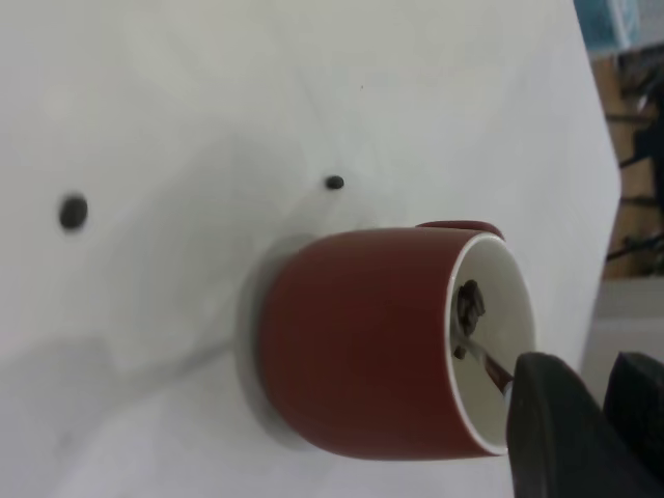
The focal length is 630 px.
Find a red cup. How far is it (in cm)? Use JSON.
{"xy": [363, 376], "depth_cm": 21.4}
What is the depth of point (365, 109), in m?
0.330
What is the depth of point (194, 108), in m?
0.238
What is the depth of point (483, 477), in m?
0.407
